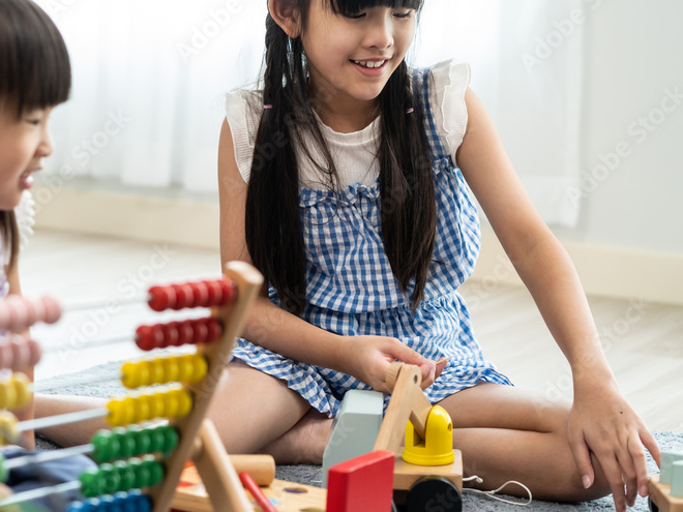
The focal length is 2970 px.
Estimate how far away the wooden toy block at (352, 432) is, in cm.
247.5
